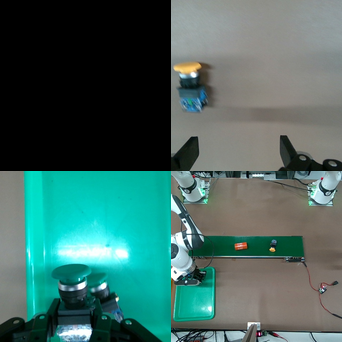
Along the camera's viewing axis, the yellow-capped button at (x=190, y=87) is 21.6 cm out.
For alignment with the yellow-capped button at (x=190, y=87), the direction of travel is left.
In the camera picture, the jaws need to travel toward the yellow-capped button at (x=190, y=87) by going up.
